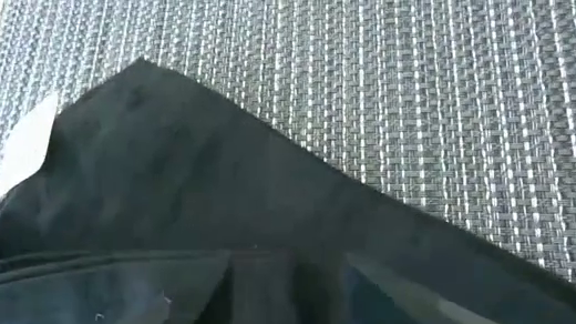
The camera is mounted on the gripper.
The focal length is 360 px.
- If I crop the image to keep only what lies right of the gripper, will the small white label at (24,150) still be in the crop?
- no
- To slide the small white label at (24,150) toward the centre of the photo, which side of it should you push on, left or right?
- left
